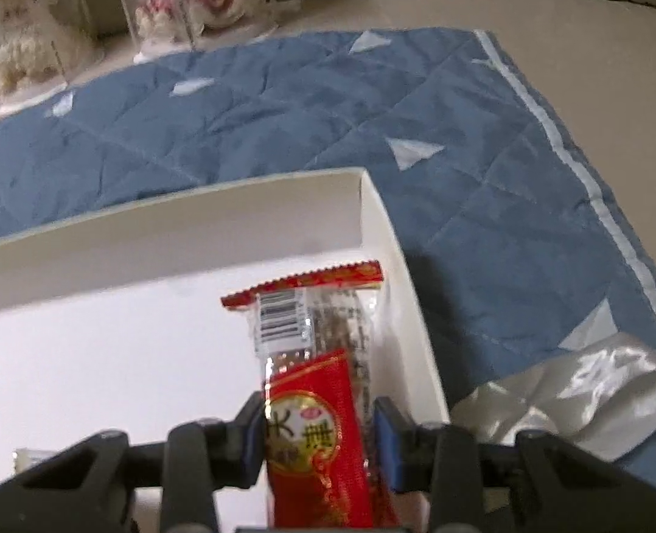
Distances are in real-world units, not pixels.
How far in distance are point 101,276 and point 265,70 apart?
251mm

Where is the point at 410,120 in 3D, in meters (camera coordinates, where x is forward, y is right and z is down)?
(0.322, 0.061, -0.110)

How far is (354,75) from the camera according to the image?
0.369 meters

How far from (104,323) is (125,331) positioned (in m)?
0.016

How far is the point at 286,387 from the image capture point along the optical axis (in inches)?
4.83

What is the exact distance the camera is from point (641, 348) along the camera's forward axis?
0.161 metres

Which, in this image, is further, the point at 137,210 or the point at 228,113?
the point at 228,113

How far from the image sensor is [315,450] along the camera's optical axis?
0.114 metres

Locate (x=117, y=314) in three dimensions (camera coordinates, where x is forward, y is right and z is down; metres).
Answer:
(0.228, -0.116, 0.025)

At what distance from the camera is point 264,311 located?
0.451 feet

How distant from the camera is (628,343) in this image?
0.166 m

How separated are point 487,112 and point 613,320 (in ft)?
0.637

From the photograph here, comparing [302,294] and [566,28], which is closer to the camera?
[302,294]

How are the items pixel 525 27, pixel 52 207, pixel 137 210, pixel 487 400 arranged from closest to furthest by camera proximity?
1. pixel 487 400
2. pixel 137 210
3. pixel 52 207
4. pixel 525 27

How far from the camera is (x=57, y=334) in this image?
0.223m

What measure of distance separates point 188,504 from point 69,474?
0.031 metres

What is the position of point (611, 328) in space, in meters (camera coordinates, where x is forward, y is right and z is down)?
(0.199, 0.147, 0.029)

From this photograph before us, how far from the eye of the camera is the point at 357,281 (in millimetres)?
148

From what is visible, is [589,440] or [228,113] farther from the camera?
[228,113]

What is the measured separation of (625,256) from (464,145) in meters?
0.135

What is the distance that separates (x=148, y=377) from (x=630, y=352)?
22.3 centimetres

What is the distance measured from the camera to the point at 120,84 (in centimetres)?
41.0

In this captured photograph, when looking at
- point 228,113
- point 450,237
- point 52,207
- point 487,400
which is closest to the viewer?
point 487,400
